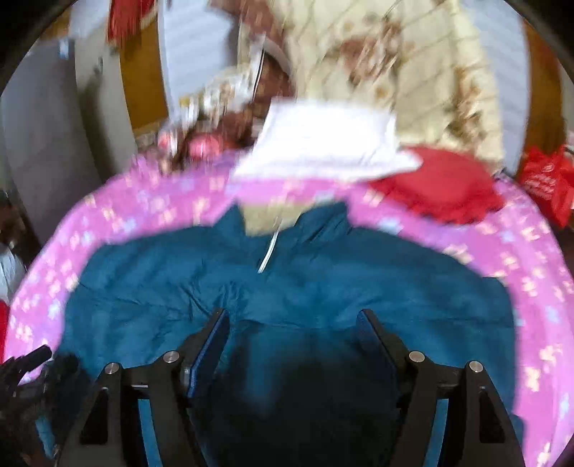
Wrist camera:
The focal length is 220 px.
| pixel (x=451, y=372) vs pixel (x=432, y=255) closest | pixel (x=451, y=372) |
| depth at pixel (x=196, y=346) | 8 cm |
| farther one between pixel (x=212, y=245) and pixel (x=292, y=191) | pixel (x=292, y=191) |
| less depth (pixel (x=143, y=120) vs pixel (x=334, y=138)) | pixel (x=334, y=138) |
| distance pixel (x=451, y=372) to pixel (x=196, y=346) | 11 cm |
